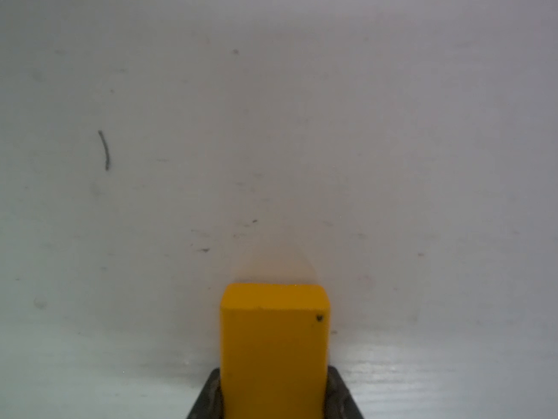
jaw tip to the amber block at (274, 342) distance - 2.7 cm
